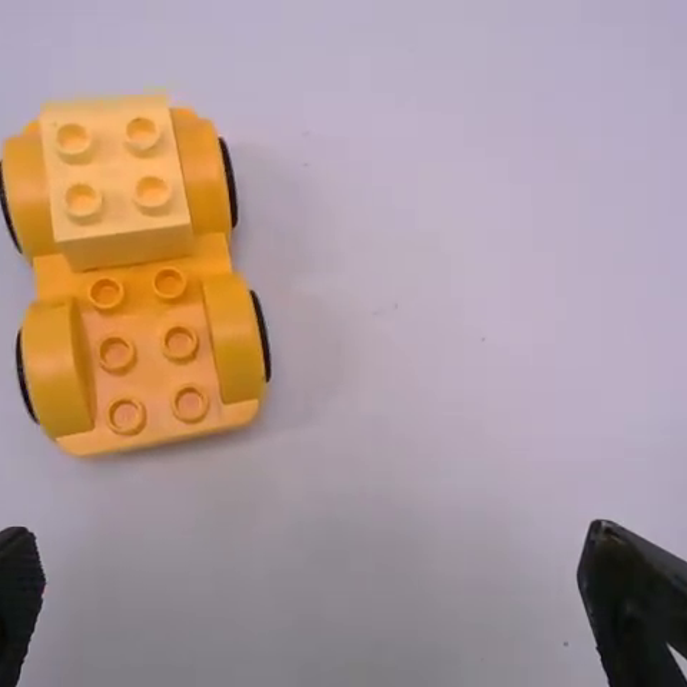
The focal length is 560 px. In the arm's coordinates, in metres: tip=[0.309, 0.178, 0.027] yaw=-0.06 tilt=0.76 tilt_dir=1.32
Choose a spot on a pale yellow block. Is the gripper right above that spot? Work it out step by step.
Pale yellow block: pixel (113, 178)
Going straight down, the gripper lands at: (268, 539)
Gap right in the picture ≈ -0.043 m
Gap up in the picture ≈ 0.086 m
Picture right, in the arm's axes = (cos(yaw), sin(yaw)) = (cos(-0.06), sin(-0.06)) = (0.998, -0.060)
Picture up, in the arm's axes = (-sin(yaw), cos(yaw)) = (0.060, 0.998)
Move = gap right × picture right + gap up × picture up = -0.043 × (0.998, -0.060) + 0.086 × (0.060, 0.998) = (-0.038, 0.088) m
Goal = tip + move = (0.309, 0.178) + (-0.038, 0.088) = (0.271, 0.266) m
Distance to move = √((-0.038)² + 0.088²) = 0.096 m
Lined up (within 0.02 m)? 0.096 ≥ 0.02, so no
